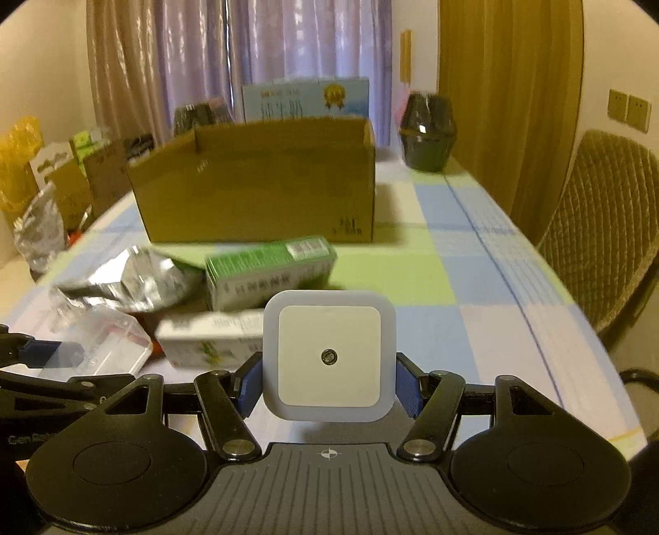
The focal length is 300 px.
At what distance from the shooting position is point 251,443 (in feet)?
0.19

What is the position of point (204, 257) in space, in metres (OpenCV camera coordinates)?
(-0.164, -0.034, 0.383)

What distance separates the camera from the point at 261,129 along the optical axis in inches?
19.39

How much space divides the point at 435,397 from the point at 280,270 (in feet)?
0.62

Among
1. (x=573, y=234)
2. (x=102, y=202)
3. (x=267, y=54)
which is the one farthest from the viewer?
(x=267, y=54)

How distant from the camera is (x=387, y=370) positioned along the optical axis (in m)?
0.12

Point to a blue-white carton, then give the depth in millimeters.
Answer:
(305, 101), 568 millimeters

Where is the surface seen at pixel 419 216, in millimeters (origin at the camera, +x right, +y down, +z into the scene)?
(141, -103, 451)

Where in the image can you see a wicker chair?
(597,235)

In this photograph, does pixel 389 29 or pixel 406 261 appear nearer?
pixel 406 261

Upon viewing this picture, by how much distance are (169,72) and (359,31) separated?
3.414 feet

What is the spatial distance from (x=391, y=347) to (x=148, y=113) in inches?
75.41

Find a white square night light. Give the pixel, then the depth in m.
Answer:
(330, 356), 0.125 m

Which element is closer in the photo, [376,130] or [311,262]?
[311,262]

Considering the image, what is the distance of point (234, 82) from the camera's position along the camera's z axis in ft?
4.25

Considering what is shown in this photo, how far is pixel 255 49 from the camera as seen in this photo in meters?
1.21

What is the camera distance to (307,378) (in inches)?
4.81

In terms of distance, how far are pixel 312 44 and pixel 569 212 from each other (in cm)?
136.5

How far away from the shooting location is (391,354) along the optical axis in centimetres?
12.4

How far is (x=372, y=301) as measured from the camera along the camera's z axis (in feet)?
0.43
